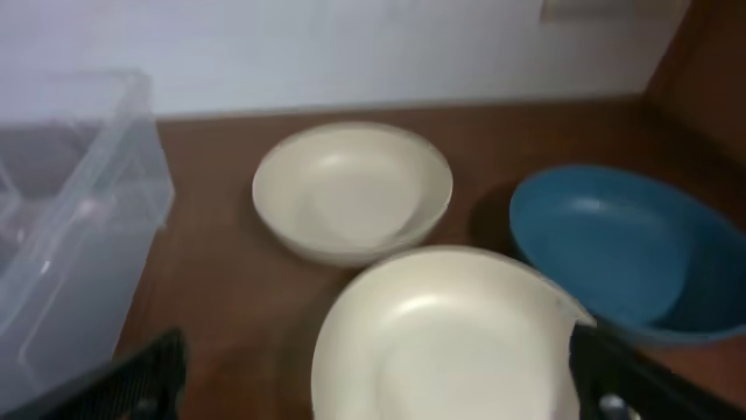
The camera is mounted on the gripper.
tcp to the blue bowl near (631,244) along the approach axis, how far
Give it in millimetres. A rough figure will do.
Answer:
About 267 mm along the axis.
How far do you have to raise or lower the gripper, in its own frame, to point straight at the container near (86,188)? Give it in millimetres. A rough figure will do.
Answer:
The gripper should go 22 mm down.
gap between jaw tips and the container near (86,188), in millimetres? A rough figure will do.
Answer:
254 mm, roughly.
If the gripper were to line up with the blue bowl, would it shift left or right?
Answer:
From what I can see, right.
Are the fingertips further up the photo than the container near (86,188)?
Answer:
No.
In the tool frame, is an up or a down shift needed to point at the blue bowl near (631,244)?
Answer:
You'd move down.
